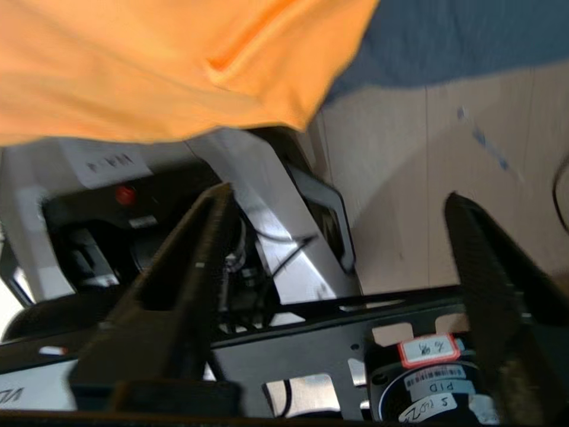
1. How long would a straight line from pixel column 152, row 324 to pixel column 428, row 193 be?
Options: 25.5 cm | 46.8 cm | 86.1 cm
86.1 cm
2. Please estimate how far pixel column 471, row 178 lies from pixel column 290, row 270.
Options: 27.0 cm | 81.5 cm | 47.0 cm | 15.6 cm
47.0 cm
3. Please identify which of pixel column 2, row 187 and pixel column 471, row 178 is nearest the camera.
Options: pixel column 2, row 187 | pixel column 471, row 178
pixel column 2, row 187
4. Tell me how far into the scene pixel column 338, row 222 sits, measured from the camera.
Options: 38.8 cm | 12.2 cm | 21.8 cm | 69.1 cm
69.1 cm
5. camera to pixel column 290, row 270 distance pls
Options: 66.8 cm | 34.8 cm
66.8 cm
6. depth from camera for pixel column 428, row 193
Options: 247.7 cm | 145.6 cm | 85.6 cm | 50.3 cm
85.6 cm
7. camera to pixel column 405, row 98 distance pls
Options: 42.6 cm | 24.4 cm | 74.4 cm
74.4 cm
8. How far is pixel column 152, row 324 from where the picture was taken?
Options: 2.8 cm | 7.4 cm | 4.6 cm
7.4 cm
